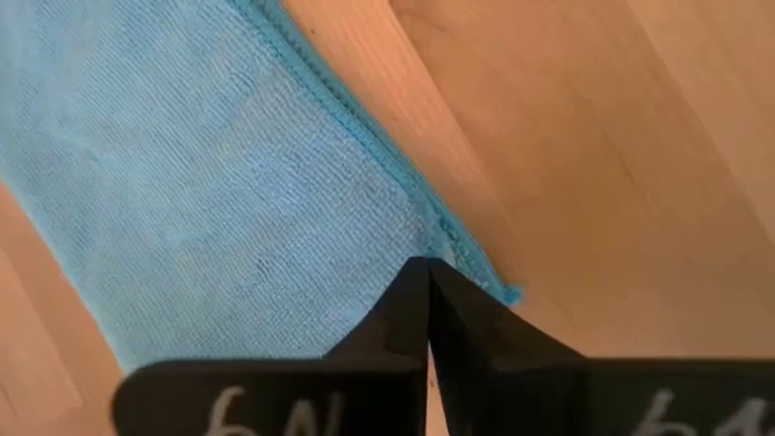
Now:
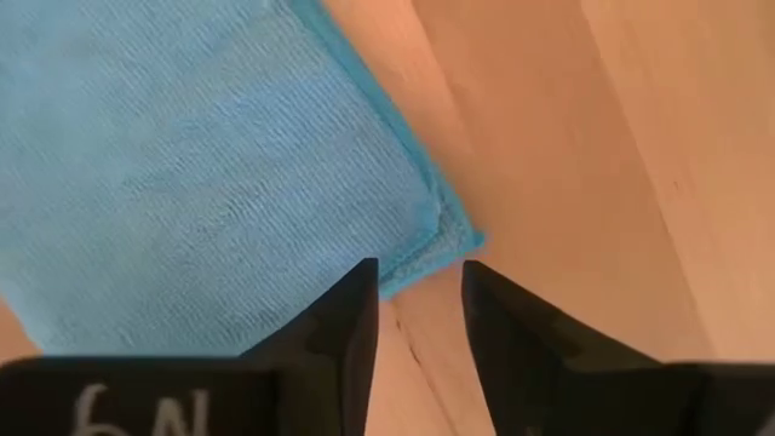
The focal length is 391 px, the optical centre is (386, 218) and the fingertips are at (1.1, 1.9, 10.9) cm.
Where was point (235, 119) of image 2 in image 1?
[253, 184]
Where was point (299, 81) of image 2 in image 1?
[301, 141]
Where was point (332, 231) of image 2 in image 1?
[349, 289]
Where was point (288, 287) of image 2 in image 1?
[315, 342]
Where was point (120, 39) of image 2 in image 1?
[163, 121]
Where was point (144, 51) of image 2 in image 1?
[179, 128]
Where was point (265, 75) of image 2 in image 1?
[271, 139]
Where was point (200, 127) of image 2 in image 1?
[227, 194]
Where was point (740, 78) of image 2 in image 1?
out of view
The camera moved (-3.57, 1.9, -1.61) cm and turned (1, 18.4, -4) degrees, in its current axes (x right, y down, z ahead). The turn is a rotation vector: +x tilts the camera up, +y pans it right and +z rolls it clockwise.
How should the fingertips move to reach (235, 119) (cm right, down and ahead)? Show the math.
Same point in image 1: (253, 184)
Lens distortion: small
Corrected for the turn = (253, 184) rotated by (-1, -18.4, 4) degrees = (93, 169)
Shift in x = 93 - 235 = -142 px
Pixels from centre = 93 - 386 = -293 px
Depth = (focal length * move right - pixels from centre * move ahead) / shift = (391 * (-3.57) - (-293) * (-1.61)) / (-142) = (-1395.87 - 471.73) / (-142) = -1867.6 / (-142) = 13.2 cm
Right of the camera = (x - centre x) * depth / focal length = (235 - 386) * 13.2 / 391 = -5.1 cm
Down from the camera = (y - centre y) * depth / focal length = (119 - 218) * 13.2 / 391 = -3.3 cm
Offset = (right, down, depth) - fingertips = (-5.1, -3.3, 13.2) - (1.1, 1.9, 10.9) = (-6.2, -5.2, 2.3) cm
Between the fingers? no
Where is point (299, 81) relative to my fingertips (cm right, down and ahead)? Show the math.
Same point in image 1: (301, 141)
Lens distortion: small
Corrected for the turn = (301, 141) rotated by (-1, -18.4, 4) degrees = (161, 127)
Shift in x = 161 - 299 = -138 px
Pixels from centre = 161 - 386 = -225 px
Depth = (focal length * move right - pixels from centre * move ahead) / shift = (391 * (-3.57) - (-225) * (-1.61)) / (-138) = (-1395.87 - 362.25) / (-138) = -1758.12 / (-138) = 12.7 cm
Right of the camera = (x - centre x) * depth / focal length = (299 - 386) * 12.7 / 391 = -2.8 cm
Down from the camera = (y - centre y) * depth / focal length = (81 - 218) * 12.7 / 391 = -4.4 cm
Offset = (right, down, depth) - fingertips = (-2.8, -4.4, 12.7) - (1.1, 1.9, 10.9) = (-3.9, -6.3, 1.8) cm
Between the fingers? no
